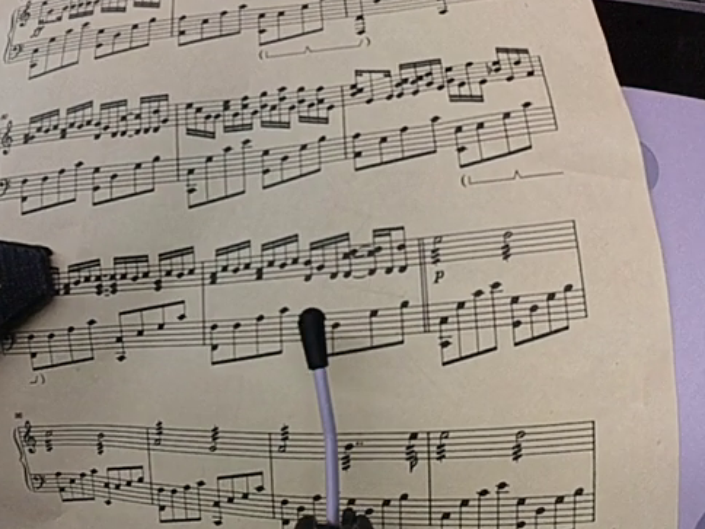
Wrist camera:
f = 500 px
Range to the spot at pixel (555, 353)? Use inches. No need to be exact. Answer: about 4in
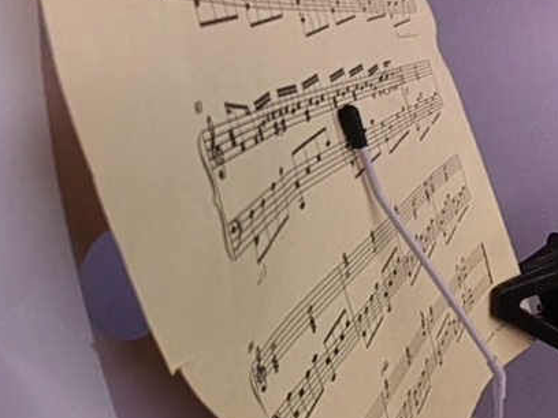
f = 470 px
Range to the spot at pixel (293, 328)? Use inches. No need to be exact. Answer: about 4in
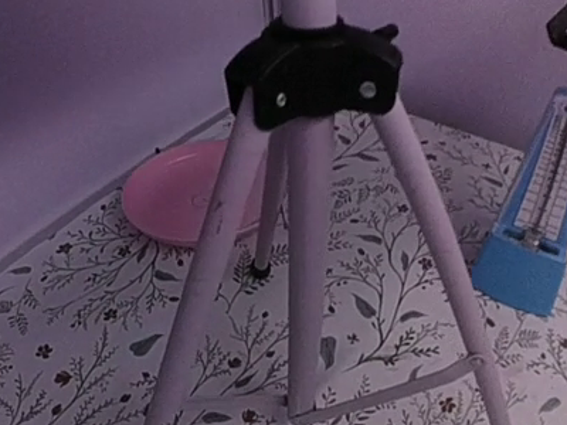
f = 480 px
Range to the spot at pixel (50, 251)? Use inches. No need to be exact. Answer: about 20in
